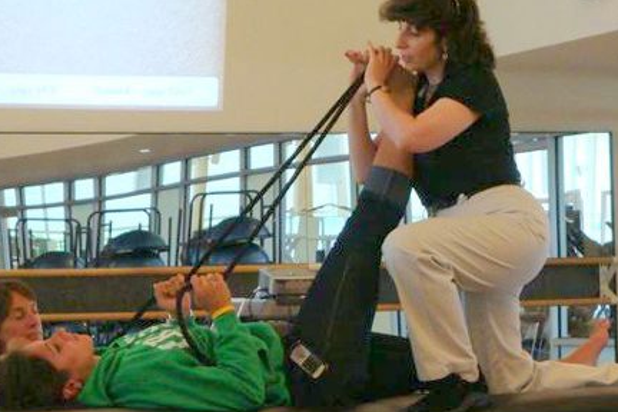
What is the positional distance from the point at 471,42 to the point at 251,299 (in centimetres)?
220

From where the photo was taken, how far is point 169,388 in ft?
13.5

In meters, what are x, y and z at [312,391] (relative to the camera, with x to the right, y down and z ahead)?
(0.01, 0.37, 4.21)

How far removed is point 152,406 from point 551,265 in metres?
7.05

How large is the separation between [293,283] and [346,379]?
1.80 m

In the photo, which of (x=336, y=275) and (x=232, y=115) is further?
(x=232, y=115)

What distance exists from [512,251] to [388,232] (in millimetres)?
261

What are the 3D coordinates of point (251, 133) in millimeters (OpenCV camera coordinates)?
(-294, -366, 10771)

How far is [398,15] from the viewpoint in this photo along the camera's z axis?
4.41 metres

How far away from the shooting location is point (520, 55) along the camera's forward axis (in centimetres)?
1056

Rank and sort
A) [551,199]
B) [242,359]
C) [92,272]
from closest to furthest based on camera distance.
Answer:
[242,359] → [92,272] → [551,199]

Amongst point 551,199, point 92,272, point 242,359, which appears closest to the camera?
point 242,359

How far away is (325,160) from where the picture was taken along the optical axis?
11788 mm

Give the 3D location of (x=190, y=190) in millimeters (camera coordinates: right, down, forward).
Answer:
(-628, -80, 11291)

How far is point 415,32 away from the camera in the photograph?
4.42 meters

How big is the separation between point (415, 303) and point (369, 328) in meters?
0.12

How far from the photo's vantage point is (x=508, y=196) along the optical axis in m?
4.42

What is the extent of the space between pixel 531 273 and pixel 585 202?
7354mm

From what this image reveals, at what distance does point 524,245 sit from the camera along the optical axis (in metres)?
4.37

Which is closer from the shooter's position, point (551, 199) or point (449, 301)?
point (449, 301)

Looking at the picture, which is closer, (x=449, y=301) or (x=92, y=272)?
(x=449, y=301)

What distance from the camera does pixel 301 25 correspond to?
10.8m

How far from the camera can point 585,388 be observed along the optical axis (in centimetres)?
454
